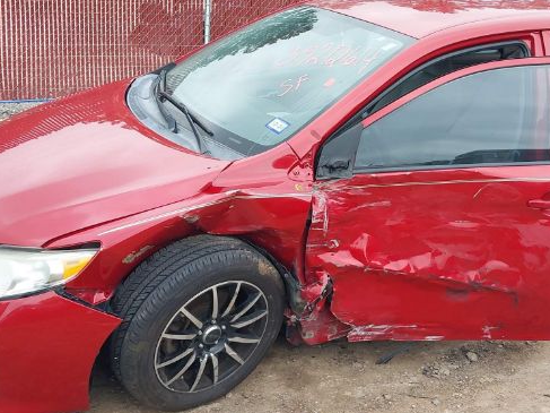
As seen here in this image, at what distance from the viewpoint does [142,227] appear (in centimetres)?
290

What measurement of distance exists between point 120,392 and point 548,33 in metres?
2.55

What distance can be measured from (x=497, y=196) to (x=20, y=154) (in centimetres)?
204

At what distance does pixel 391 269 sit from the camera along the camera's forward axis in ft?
10.6

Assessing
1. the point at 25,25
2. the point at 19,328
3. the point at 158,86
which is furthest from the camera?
the point at 25,25

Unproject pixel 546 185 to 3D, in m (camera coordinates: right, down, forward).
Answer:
(1.19, -0.09, 3.23)

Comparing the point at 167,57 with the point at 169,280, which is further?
the point at 167,57

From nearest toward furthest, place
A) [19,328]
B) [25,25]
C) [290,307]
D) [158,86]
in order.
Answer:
[19,328] < [290,307] < [158,86] < [25,25]

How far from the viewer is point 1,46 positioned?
797cm

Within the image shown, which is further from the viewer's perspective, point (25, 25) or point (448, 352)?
point (25, 25)

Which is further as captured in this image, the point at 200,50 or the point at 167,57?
the point at 167,57

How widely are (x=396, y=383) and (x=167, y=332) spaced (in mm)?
1142

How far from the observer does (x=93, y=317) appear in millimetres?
2869

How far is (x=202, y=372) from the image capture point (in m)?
3.19

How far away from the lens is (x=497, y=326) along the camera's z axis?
135 inches

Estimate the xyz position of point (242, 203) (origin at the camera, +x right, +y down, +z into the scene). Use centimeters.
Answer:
(-13, -1, 305)

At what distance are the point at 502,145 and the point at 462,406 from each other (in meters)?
1.19

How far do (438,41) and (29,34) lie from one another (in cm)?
583

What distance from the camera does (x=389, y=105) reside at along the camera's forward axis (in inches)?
125

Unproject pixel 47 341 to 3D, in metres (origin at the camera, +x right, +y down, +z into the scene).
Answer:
(-0.82, 0.49, 2.83)

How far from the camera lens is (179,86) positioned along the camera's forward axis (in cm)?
393

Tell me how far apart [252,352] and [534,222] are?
136cm

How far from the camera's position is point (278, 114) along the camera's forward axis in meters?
3.34
